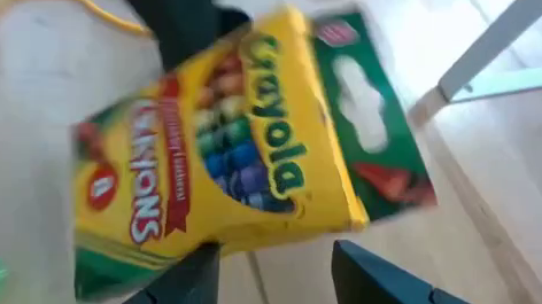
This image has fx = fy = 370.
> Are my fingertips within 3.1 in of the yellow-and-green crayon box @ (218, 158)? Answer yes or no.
yes
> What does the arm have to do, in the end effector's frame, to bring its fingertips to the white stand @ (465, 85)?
right by 4.4 in, up by 1.7 in, forward by 4.9 in
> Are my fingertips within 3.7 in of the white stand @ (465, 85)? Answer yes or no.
no
